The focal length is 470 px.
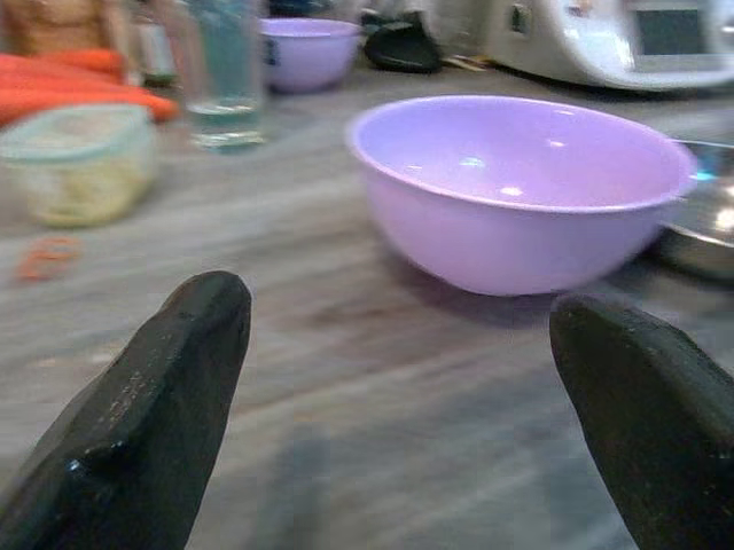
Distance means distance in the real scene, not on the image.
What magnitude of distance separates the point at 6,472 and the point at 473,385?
0.493 feet

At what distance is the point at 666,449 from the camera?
0.213 feet

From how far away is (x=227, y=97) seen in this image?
1.123 feet

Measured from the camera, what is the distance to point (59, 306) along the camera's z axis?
0.659 ft

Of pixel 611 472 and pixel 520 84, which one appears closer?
pixel 611 472

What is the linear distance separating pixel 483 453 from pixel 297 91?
1.537ft

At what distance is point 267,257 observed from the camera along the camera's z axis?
23.6cm

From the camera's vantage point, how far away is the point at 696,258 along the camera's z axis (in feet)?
0.722

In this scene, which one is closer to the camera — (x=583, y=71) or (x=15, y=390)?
(x=15, y=390)

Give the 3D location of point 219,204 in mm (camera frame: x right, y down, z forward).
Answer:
(-94, -44, 285)

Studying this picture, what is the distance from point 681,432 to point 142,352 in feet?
0.251

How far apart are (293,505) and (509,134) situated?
21.8cm

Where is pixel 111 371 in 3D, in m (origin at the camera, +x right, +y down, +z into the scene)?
(-0.036, 0.014, 0.064)

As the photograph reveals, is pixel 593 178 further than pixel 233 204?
No

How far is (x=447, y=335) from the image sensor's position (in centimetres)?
19.0

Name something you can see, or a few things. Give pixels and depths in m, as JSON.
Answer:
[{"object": "lilac bowl", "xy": [515, 189], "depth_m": 0.252}]

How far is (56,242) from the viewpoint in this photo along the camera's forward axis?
245 millimetres

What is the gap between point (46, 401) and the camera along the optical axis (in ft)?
0.521
